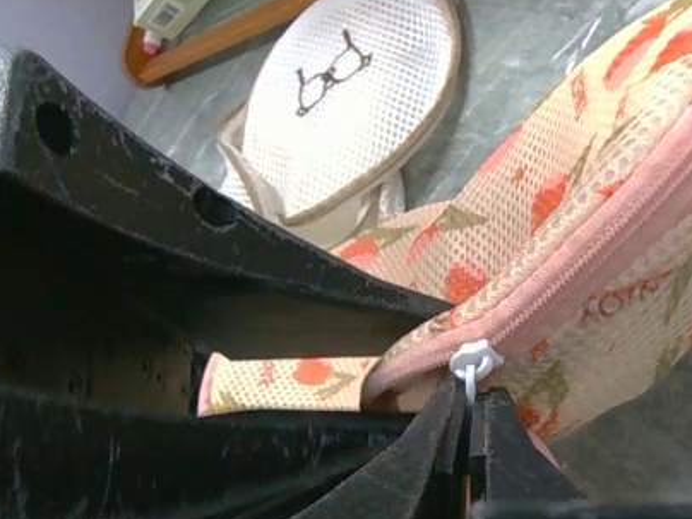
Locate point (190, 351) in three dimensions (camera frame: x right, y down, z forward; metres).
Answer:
(-0.036, 0.023, 0.189)

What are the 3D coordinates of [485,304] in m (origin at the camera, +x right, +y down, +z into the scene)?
(0.027, 0.008, 0.140)

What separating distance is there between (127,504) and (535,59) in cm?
29.9

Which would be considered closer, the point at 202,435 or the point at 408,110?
the point at 202,435

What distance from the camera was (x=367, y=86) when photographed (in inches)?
16.23

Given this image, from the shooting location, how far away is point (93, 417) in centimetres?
11.7

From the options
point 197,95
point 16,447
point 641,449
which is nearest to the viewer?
point 16,447

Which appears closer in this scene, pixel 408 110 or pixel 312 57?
pixel 408 110

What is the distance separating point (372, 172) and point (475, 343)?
0.260m

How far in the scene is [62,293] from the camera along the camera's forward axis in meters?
0.144

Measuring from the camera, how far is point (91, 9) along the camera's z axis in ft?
2.483

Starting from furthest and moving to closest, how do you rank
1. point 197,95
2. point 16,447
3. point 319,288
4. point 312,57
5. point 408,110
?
point 197,95 > point 312,57 > point 408,110 > point 319,288 > point 16,447

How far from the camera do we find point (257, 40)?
1.955 ft

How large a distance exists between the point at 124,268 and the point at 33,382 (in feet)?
0.080

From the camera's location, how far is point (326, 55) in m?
0.449

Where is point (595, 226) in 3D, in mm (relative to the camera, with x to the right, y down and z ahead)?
(46, -6, 134)

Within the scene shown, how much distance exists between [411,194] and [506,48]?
89 mm

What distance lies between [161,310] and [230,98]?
46.3cm

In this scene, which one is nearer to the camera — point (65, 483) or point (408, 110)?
point (65, 483)

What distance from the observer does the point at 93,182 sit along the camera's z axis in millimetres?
128

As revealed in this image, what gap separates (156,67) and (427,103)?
363 millimetres

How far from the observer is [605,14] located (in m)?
0.328

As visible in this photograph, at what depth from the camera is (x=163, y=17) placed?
656 millimetres
